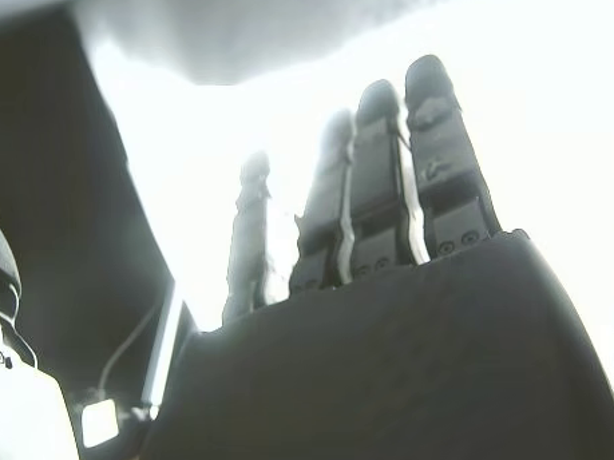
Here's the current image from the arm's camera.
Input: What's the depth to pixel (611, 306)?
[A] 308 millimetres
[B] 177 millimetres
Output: A
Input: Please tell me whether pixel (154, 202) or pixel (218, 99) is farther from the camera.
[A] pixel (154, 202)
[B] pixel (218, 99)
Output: A
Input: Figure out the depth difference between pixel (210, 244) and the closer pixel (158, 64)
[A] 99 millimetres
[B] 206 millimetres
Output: A
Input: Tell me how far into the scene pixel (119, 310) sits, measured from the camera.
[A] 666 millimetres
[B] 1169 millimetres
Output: A
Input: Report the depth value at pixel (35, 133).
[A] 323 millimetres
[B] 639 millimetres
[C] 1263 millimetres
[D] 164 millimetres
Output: B
